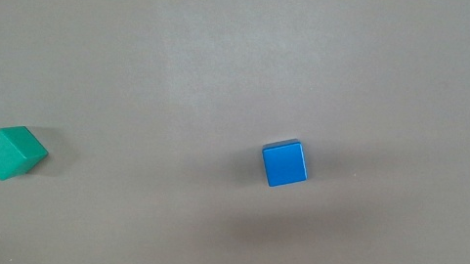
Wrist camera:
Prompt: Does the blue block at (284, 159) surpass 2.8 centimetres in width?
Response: yep

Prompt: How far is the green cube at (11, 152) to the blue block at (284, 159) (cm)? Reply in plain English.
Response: The blue block at (284, 159) lies at a distance from the green cube at (11, 152) of about 34 centimetres.

